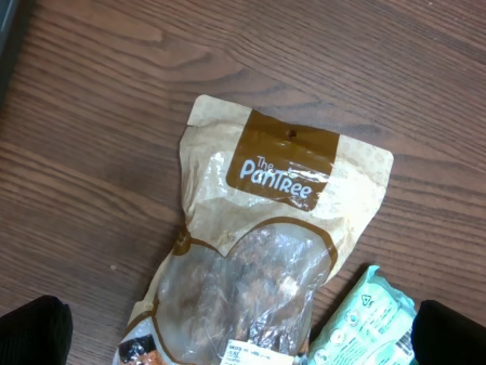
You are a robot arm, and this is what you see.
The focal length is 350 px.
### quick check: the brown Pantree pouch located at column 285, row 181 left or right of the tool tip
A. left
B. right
B.

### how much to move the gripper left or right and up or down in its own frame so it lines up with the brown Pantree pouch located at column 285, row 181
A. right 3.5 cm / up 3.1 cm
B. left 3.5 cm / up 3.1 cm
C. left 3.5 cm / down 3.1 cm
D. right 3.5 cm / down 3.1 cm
D.

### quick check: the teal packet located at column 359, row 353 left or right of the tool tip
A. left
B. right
B.

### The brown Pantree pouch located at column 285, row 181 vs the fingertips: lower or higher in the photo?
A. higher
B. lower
A.

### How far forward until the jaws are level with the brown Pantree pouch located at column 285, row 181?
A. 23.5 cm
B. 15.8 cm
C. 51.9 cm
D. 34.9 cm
B.

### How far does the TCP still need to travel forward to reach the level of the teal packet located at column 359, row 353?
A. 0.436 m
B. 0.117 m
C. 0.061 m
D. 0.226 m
B.

